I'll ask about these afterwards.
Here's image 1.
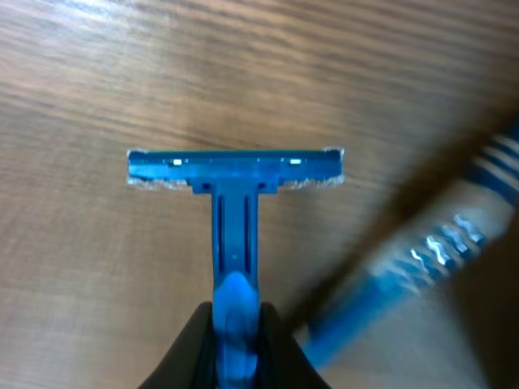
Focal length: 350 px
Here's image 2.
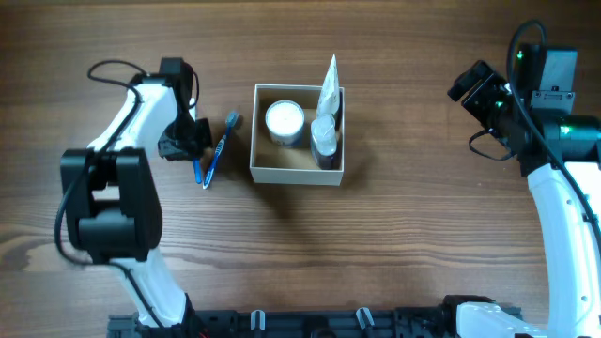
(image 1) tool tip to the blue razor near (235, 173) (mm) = 45
